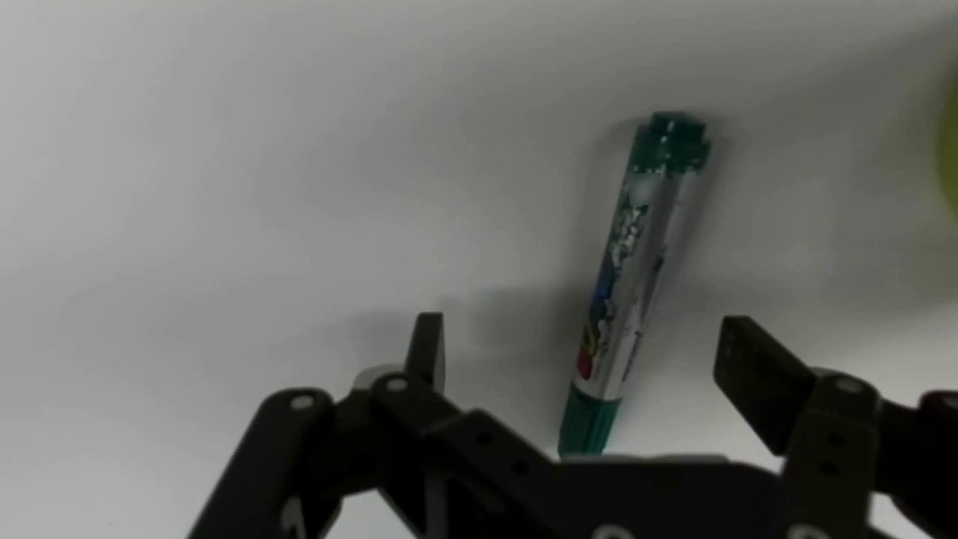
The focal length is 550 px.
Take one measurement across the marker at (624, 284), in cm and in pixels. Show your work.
Actual size ≈ 1.8 cm
Edge pixels: (599, 276), (658, 296)
Size in pixels = sqrt((658 - 599)^2 + (296 - 276)^2) = 62 px
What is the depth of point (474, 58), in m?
0.148
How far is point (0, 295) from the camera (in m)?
0.183
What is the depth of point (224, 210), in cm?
16.8
